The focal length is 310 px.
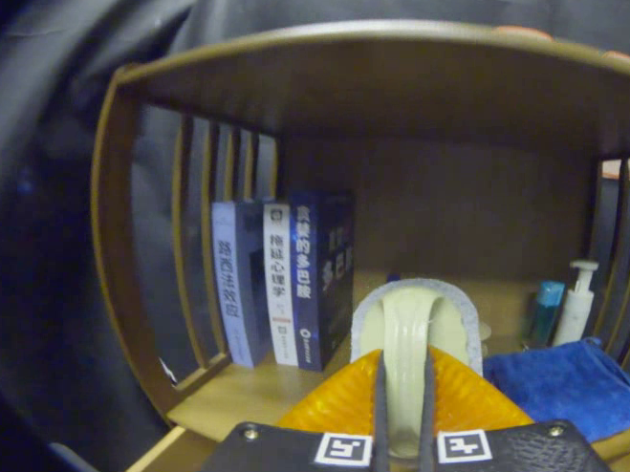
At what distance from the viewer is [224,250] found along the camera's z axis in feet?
1.20

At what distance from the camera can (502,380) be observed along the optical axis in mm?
253

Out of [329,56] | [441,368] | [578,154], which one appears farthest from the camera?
[578,154]

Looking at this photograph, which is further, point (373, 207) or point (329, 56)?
point (373, 207)

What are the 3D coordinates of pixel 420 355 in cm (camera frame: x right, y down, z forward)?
(4.4, 6.2, 12.4)

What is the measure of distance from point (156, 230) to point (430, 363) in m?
0.57

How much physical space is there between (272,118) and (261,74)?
165 mm

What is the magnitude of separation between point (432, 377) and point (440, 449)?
0.05 metres

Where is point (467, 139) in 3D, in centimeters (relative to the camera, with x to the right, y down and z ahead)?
(21.4, -16.5, 39.3)

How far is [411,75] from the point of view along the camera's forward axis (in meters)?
0.20

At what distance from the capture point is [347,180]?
1.609ft

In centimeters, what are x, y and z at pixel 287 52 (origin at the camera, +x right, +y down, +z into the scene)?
(-2.9, -14.1, 17.9)

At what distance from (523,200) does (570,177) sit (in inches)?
3.83

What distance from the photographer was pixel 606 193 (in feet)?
1.07

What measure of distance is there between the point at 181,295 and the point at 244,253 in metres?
0.10

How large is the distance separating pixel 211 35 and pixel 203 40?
21 millimetres

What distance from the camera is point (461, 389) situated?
0.305 feet

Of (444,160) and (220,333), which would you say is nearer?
(220,333)

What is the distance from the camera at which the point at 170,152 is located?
53.6 centimetres

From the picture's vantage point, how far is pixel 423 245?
1.525 ft

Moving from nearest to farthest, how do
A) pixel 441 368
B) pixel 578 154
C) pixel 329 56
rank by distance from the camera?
pixel 441 368
pixel 329 56
pixel 578 154

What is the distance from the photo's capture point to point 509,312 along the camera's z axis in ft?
1.41

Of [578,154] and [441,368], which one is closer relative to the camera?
[441,368]
